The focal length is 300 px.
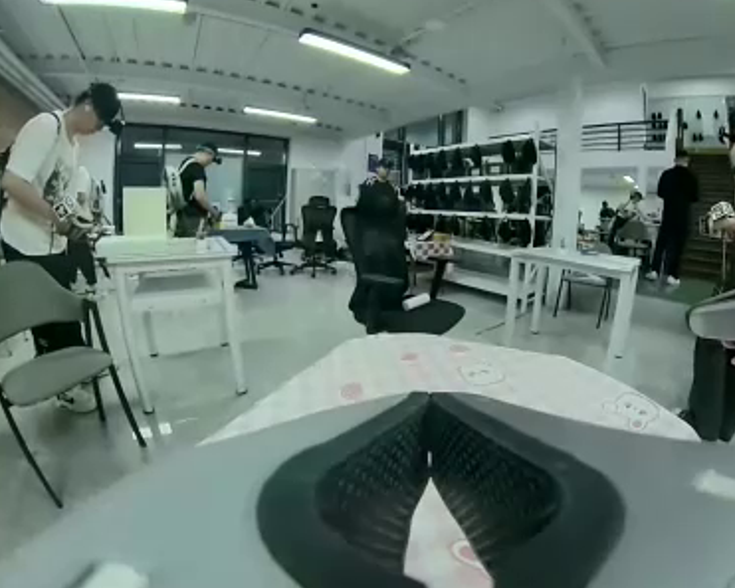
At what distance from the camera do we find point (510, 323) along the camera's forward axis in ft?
6.547

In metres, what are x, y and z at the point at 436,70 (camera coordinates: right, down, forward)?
(0.774, -2.763, 3.006)

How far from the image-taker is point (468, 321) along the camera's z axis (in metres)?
2.653

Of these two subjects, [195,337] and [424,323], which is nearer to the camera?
[424,323]

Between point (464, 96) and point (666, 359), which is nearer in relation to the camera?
point (666, 359)

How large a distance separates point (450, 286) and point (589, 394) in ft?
11.346

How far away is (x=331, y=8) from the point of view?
200.0 cm

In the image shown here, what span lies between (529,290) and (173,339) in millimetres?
3153

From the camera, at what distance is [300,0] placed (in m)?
1.887

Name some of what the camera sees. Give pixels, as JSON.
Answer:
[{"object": "tablecloth", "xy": [454, 583]}]

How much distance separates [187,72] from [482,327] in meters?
4.726

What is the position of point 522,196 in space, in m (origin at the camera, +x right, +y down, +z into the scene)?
(1.527, -0.952, 2.609)

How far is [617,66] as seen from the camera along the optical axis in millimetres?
1861

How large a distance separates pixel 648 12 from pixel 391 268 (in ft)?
9.925

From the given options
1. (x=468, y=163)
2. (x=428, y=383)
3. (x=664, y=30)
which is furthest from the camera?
(x=468, y=163)

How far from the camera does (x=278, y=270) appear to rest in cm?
452.3

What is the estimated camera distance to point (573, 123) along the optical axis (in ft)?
7.854

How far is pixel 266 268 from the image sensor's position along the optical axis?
459.4 centimetres
